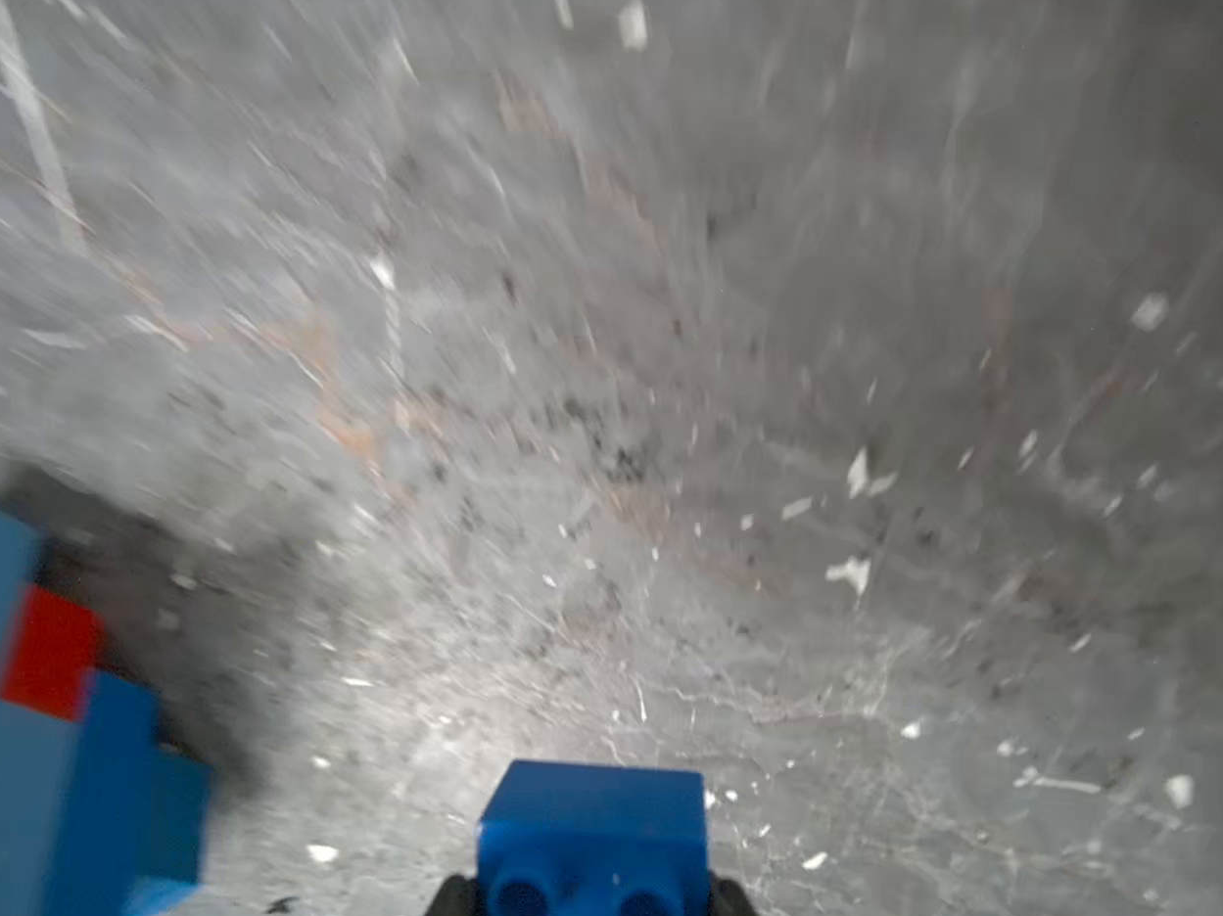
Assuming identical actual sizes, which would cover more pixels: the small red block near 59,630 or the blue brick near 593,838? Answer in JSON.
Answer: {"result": "the blue brick"}
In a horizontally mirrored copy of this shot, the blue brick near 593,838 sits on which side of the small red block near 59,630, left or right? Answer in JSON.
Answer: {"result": "left"}
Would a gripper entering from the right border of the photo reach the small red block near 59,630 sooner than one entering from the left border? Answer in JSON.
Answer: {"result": "no"}
